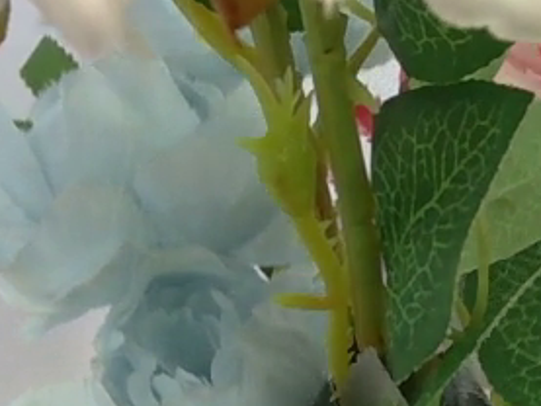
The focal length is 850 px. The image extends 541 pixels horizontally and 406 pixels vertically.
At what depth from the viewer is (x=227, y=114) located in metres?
0.129

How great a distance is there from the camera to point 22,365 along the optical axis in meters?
0.489

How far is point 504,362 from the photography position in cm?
15.8

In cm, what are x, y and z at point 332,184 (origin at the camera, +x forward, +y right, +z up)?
(10.8, 0.8, 0.2)

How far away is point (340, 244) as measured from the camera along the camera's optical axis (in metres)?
0.112

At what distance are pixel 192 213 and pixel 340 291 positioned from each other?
0.104ft

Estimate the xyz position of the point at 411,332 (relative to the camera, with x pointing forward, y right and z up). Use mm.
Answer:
(108, 18, -17)

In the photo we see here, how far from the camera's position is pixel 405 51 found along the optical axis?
0.344 feet

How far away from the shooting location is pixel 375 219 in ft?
0.350

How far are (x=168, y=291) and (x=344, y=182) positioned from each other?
45 millimetres

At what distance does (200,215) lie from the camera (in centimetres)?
13.4

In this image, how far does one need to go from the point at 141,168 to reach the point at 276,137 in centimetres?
3.6

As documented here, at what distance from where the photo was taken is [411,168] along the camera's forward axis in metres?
0.105

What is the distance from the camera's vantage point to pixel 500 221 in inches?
4.65

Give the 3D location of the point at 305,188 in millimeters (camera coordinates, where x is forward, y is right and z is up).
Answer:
(111, 5, 2)
